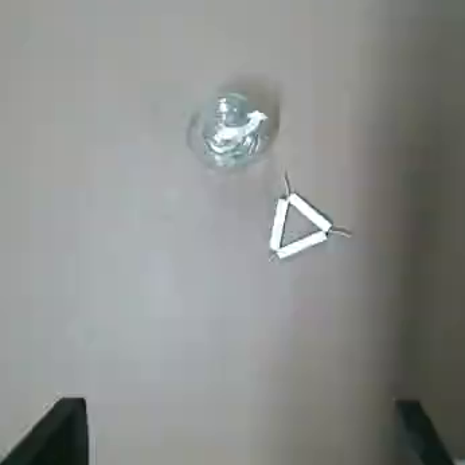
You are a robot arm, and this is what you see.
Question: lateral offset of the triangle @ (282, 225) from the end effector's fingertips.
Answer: 0.014m to the right

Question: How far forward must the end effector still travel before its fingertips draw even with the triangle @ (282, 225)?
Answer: approx. 0.425m

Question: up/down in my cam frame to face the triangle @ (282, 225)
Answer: up

